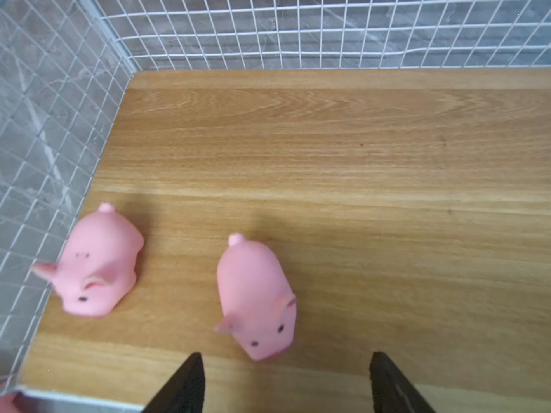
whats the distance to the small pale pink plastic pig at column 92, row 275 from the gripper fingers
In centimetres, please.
Roughly 9.1 centimetres.

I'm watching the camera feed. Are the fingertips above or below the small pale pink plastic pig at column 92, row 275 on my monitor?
Below.

